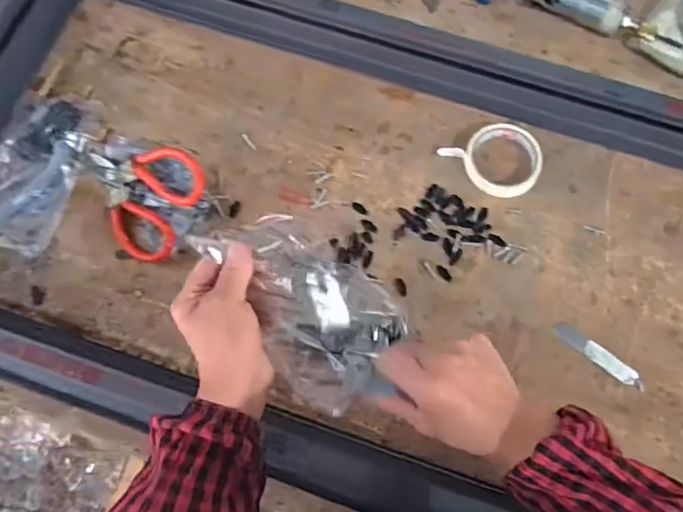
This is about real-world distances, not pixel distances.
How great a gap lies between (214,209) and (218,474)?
35.8 cm

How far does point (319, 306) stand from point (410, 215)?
0.814 feet

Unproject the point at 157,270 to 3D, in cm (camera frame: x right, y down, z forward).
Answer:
(-20.6, 1.9, 64.1)

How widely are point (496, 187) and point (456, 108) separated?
12.5 centimetres

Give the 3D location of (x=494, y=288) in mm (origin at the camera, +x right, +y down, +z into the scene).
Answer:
(182, 39, 622)

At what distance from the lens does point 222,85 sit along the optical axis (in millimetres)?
739

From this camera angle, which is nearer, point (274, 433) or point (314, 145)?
point (274, 433)

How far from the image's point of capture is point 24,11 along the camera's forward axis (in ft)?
2.46

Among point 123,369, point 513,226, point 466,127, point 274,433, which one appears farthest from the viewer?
point 466,127

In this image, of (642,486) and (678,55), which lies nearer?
(642,486)

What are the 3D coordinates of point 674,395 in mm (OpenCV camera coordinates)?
(371, 155, 565)

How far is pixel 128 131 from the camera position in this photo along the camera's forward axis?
0.73 metres

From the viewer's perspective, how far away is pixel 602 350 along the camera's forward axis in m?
0.58

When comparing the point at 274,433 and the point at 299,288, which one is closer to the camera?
the point at 299,288

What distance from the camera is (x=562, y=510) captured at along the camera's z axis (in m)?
0.37

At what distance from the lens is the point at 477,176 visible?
65.9 cm

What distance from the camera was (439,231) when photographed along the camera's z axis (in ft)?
2.12

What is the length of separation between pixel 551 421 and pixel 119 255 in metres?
0.52

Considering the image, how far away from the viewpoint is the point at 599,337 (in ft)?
1.95

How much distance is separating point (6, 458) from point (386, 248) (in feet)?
3.44

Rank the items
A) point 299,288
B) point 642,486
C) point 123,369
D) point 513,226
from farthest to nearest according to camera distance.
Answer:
point 513,226 > point 123,369 > point 299,288 > point 642,486

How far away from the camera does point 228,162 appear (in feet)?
2.26

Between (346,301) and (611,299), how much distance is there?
1.121 feet
